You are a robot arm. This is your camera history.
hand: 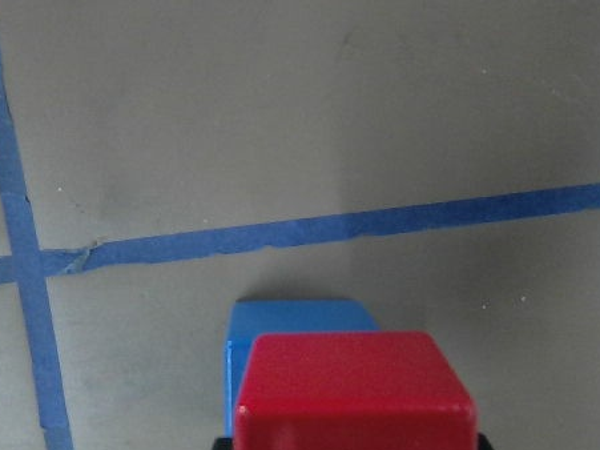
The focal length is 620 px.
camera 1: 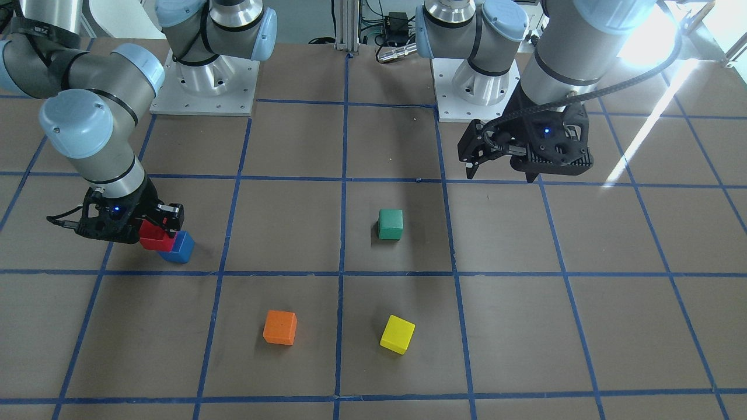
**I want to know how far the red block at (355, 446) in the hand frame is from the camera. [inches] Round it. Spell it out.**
Five inches

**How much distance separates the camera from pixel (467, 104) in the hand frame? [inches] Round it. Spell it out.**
Nine inches

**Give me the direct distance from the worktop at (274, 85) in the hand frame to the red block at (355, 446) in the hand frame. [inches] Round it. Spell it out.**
Five inches

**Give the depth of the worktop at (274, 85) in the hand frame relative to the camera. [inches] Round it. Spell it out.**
Nine inches

